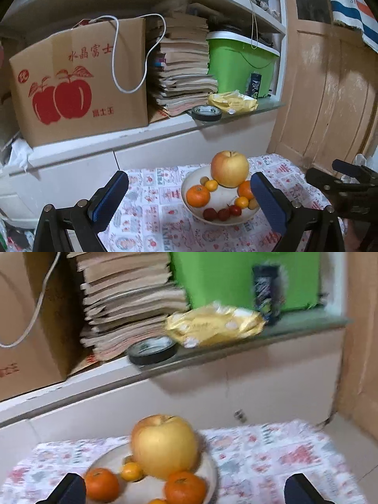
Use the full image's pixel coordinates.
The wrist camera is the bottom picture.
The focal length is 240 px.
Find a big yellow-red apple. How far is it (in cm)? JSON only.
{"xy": [164, 445], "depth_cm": 29.5}
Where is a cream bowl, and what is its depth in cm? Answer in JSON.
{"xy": [209, 486], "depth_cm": 29.2}
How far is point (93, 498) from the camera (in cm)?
29.0
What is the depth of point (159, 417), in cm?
33.6
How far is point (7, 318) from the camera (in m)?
0.32
